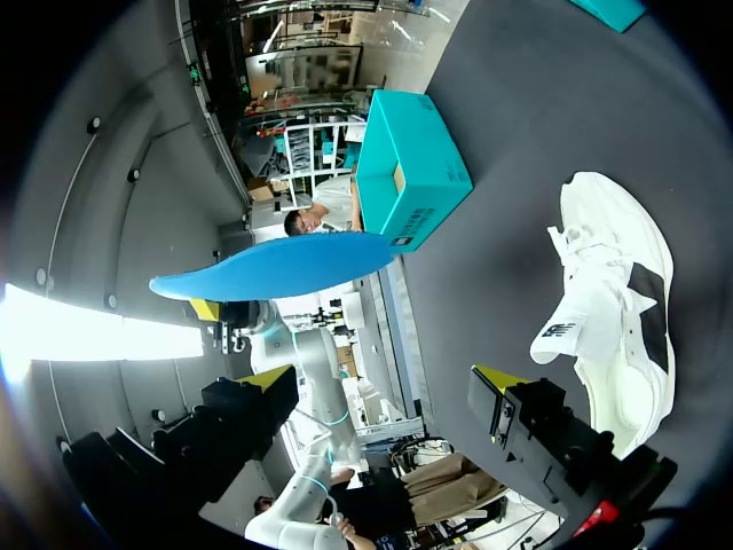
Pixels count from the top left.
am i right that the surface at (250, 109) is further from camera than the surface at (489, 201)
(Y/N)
Y
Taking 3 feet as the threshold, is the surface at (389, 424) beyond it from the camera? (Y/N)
Y
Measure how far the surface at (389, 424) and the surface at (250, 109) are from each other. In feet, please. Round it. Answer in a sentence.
It comes to 13 feet.
